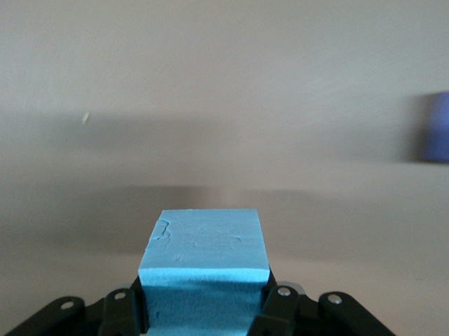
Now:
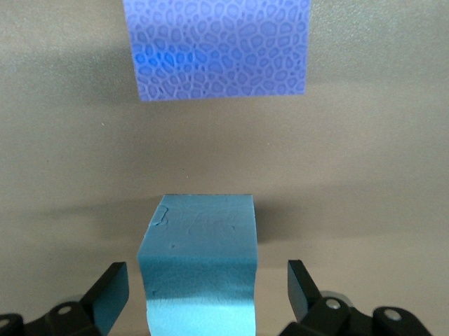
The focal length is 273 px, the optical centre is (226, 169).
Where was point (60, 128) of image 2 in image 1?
[345, 175]
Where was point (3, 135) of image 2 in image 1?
[306, 175]
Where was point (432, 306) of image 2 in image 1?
out of view
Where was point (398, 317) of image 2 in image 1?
on the gripper
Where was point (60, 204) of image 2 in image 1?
[319, 227]
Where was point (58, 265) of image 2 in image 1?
[293, 275]
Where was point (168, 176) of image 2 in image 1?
[401, 215]
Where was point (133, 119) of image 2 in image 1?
[394, 175]
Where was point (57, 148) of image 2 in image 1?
[337, 187]
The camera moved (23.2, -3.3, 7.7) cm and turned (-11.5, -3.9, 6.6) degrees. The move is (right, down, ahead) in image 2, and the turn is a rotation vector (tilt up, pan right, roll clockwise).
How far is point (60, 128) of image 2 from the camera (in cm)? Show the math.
Same point in image 1: (345, 175)
Lens distortion: small
With the camera's turn undone = (345, 175) rotated by (11.5, 3.9, -6.6) degrees = (367, 103)
Disparity in x = 367 - 60 = 307 px
Pixels from centre = 367 - 226 = 141 px
Depth = (focal length * move right - pixels from centre * move ahead) / disparity = (273 * 23.2 - 141 * 7.7) / 307 = (6333.6 - 1085.7) / 307 = 5247.9 / 307 = 17.1 cm
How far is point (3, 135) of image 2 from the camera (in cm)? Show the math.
Same point in image 1: (306, 175)
Lens distortion: small
With the camera's turn undone = (306, 175) rotated by (11.5, 3.9, -6.6) degrees = (325, 108)
Disparity in x = 325 - 3 = 322 px
Pixels from centre = 325 - 226 = 99 px
Depth = (focal length * move right - pixels from centre * move ahead) / disparity = (273 * 23.2 - 99 * 7.7) / 322 = (6333.6 - 762.3) / 322 = 5571.3 / 322 = 17.3 cm
